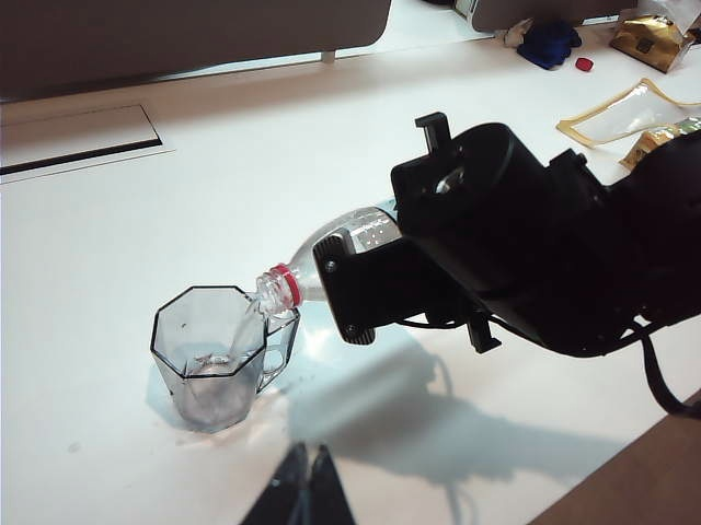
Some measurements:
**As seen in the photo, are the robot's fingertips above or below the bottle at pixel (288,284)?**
Below.

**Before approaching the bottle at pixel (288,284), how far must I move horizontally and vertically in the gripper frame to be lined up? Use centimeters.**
Left by 4.2 cm, then down by 9.8 cm.

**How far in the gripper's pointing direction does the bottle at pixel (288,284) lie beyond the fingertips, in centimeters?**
22.6 cm.

